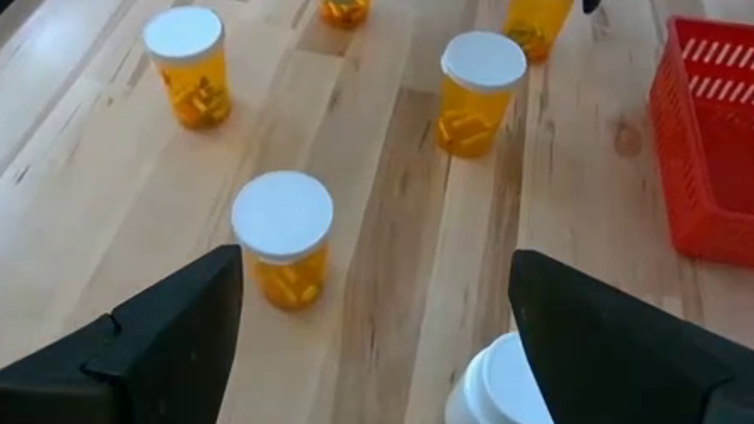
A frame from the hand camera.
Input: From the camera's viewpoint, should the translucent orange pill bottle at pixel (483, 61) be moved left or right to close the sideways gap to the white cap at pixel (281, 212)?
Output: left
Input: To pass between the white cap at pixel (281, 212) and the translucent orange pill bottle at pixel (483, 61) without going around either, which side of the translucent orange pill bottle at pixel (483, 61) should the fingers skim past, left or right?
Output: left
